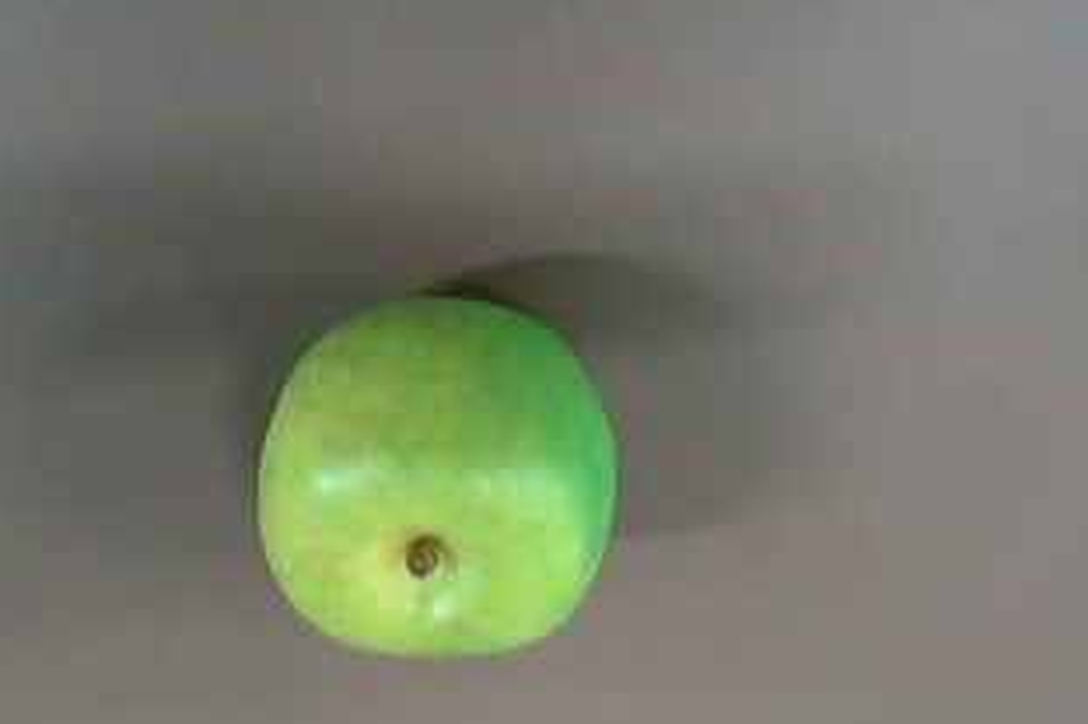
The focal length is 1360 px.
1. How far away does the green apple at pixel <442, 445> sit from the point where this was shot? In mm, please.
282 mm
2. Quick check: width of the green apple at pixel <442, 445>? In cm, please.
7.7 cm
